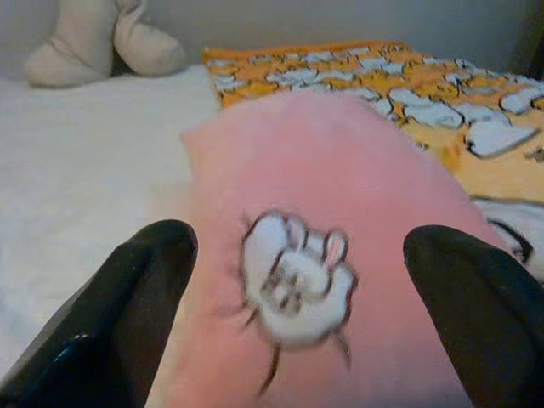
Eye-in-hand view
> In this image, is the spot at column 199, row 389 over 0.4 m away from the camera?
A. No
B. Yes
A. No
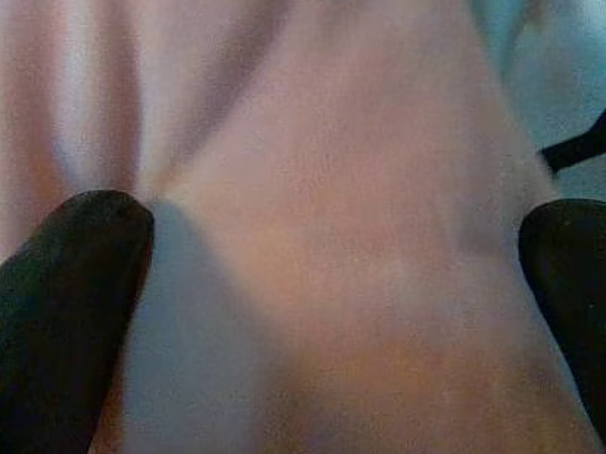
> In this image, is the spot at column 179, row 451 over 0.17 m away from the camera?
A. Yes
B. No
B. No
